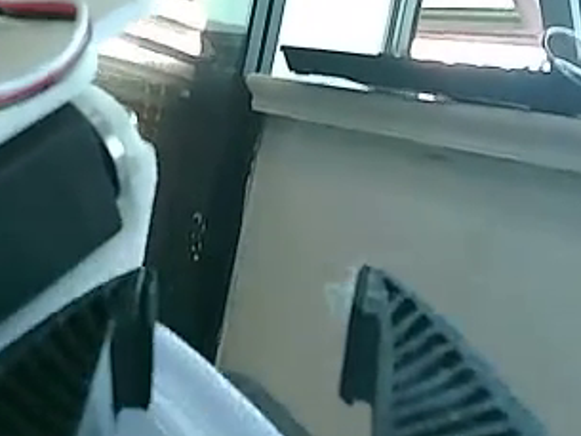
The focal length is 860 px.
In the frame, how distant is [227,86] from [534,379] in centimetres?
37.3

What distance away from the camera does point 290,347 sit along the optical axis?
0.73m

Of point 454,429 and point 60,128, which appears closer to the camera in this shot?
point 454,429

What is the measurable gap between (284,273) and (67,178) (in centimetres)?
61.8

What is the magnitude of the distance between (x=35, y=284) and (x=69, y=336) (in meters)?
0.02

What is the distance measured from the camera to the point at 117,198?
0.452ft

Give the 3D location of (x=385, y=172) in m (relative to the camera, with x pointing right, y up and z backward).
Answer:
(0.072, 0.035, -0.657)

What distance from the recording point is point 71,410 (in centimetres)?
9.8

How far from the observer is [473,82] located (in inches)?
21.80

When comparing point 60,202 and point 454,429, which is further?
point 60,202

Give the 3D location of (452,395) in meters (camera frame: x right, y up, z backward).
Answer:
(0.018, -0.020, -0.103)

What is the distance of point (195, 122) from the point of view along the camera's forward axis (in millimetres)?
774

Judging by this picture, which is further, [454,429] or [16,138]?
[16,138]

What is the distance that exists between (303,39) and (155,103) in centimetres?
17.6

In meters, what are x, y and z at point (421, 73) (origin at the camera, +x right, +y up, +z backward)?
(0.089, 0.098, -0.585)

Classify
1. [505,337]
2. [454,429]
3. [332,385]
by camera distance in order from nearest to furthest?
[454,429] → [505,337] → [332,385]

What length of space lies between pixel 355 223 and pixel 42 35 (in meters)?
0.56

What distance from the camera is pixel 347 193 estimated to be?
27.08 inches

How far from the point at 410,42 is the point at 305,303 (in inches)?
14.52

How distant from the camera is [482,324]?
0.59 m

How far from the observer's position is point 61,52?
4.95 inches

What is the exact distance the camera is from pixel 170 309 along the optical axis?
79.0 cm

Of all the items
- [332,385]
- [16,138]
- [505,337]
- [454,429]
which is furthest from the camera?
[332,385]
